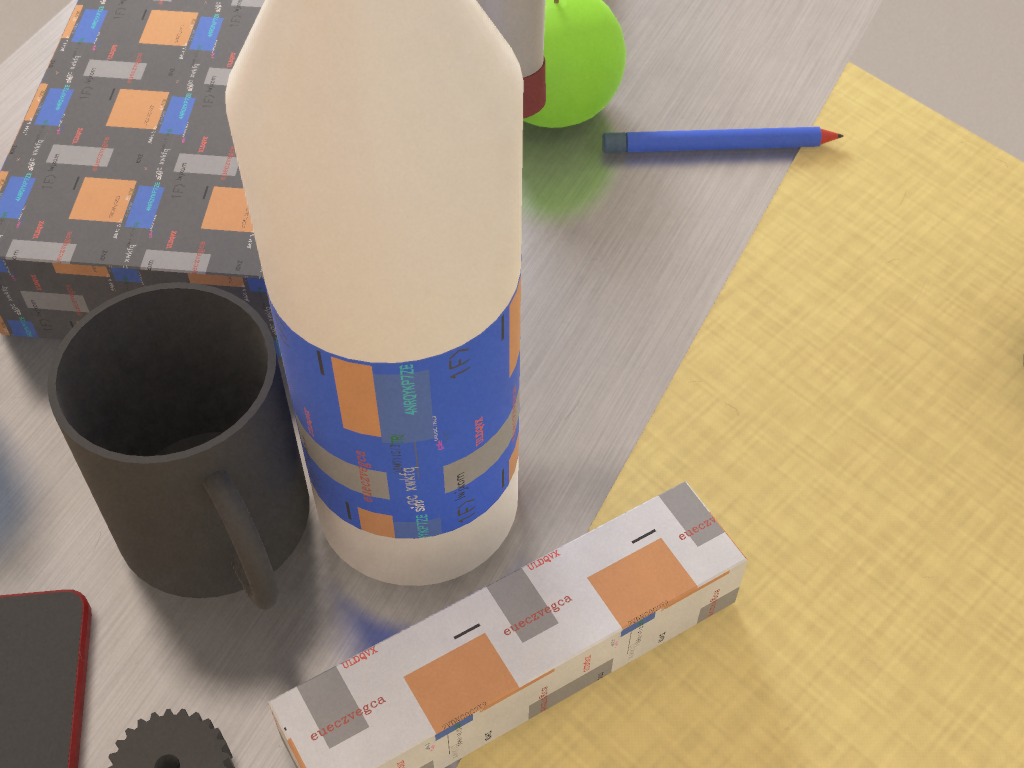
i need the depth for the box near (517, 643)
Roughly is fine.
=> 0.50 m
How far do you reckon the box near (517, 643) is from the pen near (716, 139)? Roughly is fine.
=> 0.32 m
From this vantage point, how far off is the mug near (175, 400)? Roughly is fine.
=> 0.57 m
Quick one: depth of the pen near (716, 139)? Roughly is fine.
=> 0.70 m
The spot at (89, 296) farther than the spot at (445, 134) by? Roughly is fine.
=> 0.24 m
